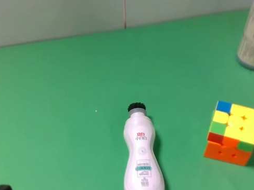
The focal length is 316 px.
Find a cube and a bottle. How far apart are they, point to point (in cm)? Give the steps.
Cube: at (233, 132), depth ~ 31.4 cm
Bottle: at (141, 158), depth ~ 33.0 cm
Offset across the image ~ 9.4 cm
Depth offset = 33.0 - 31.4 = 1.6 cm
Total distance = sqrt(offset across the image**2 + depth offset**2) = sqrt(9.4**2 + 1.6**2) = 9.5 cm
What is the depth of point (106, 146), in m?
0.38
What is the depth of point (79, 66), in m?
0.49
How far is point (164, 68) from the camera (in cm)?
46.5
